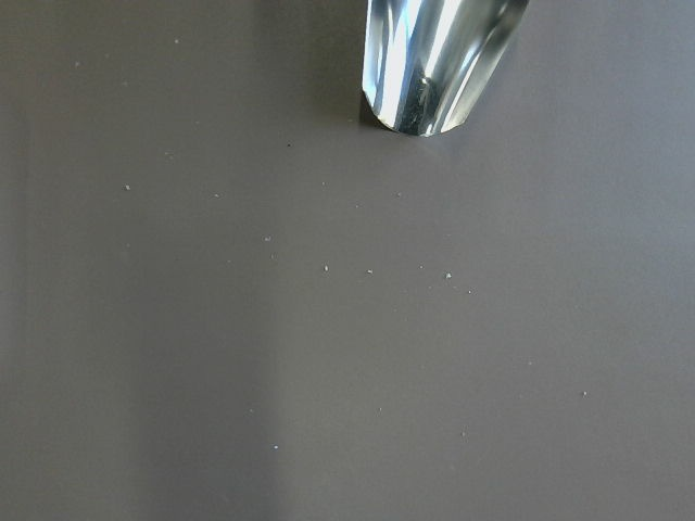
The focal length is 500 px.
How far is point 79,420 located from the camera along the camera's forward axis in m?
0.33

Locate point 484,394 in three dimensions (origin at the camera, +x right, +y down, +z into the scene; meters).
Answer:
(0.091, 0.091, 0.337)

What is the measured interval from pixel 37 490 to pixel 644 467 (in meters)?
0.41

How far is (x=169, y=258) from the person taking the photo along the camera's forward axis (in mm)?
327

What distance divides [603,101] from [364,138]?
0.16 meters

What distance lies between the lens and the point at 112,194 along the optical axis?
324 millimetres

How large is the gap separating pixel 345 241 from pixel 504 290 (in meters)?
0.11

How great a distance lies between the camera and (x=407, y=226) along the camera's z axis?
0.33 meters

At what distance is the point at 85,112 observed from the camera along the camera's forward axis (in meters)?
0.32

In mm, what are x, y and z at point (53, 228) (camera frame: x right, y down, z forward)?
(-190, -20, 323)

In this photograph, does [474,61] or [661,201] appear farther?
[661,201]

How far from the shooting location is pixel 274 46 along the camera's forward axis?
0.33 metres

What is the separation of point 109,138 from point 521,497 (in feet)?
1.19

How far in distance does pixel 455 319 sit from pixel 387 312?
0.05 m

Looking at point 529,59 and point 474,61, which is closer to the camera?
point 474,61

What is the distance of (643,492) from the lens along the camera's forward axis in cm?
34.3

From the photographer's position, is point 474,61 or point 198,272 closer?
point 474,61

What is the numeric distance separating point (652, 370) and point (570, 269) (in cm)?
9.0

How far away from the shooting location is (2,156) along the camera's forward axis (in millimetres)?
321

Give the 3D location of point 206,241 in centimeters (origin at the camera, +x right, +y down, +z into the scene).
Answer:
(-9.3, -1.1, 32.7)

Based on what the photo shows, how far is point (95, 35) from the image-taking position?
322 mm
